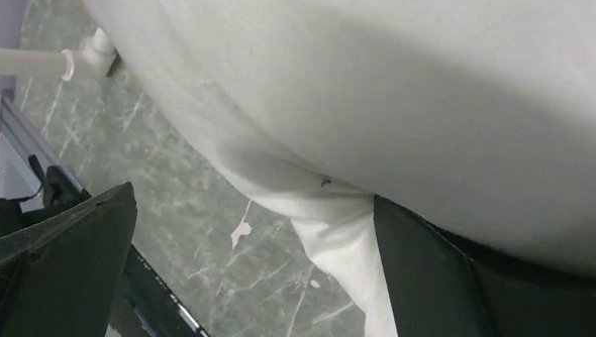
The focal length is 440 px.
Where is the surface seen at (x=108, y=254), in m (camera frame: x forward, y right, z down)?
(0.121, -0.053, 0.024)

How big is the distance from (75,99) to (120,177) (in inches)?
5.39

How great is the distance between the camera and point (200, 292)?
0.44m

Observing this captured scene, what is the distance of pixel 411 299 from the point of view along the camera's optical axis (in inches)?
4.42

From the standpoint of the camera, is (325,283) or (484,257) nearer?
(484,257)

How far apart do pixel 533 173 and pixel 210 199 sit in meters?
0.35

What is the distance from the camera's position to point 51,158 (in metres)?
0.61

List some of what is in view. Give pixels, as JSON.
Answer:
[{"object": "pillow", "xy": [402, 52]}]

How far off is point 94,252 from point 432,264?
0.271 ft

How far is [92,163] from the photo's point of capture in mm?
535

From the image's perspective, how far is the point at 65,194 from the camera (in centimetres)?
56.8

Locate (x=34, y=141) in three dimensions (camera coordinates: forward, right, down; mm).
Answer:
(633, -396, -40)

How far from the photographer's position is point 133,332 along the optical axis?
1.691 ft

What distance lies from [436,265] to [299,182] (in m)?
0.07

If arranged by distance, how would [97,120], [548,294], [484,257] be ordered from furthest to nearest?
[97,120] > [484,257] > [548,294]

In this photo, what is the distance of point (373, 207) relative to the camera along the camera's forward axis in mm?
157

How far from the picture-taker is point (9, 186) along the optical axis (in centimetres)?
71.7

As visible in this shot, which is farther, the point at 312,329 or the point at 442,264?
the point at 312,329
